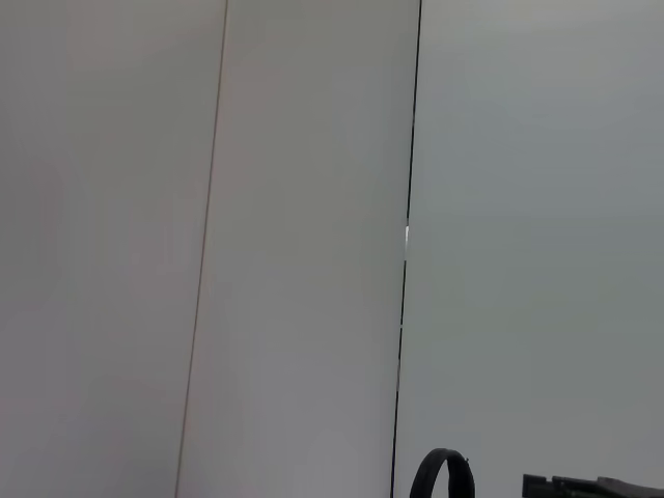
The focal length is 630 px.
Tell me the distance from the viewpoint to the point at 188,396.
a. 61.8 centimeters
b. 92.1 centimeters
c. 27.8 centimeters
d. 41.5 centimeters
a

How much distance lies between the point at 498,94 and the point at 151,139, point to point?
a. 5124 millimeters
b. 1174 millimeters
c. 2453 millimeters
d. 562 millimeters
d

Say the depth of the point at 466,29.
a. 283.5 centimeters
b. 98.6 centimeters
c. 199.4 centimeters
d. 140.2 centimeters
b

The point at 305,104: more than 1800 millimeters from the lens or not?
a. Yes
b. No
b

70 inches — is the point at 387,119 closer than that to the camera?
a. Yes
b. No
a

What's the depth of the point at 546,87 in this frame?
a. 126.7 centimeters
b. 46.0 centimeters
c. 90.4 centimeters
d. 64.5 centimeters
c

